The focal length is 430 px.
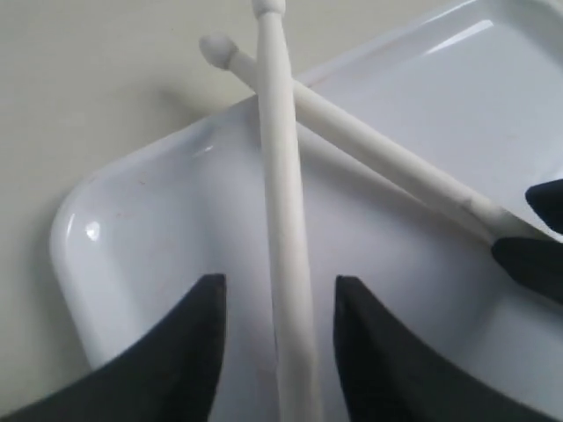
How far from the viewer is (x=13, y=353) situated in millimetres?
156

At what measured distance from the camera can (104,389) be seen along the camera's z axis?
0.065 m

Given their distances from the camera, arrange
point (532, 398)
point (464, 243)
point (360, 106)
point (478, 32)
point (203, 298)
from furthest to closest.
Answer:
point (478, 32) → point (360, 106) → point (464, 243) → point (532, 398) → point (203, 298)

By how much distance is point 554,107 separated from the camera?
203 mm

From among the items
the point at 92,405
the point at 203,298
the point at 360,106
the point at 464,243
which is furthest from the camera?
the point at 360,106

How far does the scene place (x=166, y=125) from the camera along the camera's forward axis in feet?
0.650

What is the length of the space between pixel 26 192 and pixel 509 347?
0.198 metres

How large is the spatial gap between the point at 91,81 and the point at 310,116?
0.109m

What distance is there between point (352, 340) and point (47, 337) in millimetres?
119

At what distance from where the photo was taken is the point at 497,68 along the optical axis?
0.211 metres

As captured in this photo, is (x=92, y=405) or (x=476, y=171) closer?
(x=92, y=405)

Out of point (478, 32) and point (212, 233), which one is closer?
point (212, 233)

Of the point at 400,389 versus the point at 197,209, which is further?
the point at 197,209

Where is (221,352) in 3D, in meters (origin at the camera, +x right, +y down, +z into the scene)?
(-0.015, 0.042, 0.113)

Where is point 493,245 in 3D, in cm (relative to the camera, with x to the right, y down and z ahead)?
(8.1, 2.1, 16.5)

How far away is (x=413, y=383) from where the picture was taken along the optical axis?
0.070 m

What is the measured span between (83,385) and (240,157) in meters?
0.131

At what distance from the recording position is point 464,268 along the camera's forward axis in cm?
16.9

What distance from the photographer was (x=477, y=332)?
0.160 meters

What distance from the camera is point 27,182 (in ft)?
0.607

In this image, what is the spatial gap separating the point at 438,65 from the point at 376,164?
0.072 metres

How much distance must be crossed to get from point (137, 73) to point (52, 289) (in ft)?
0.346

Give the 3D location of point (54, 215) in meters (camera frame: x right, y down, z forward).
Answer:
(-0.092, 0.010, 0.179)
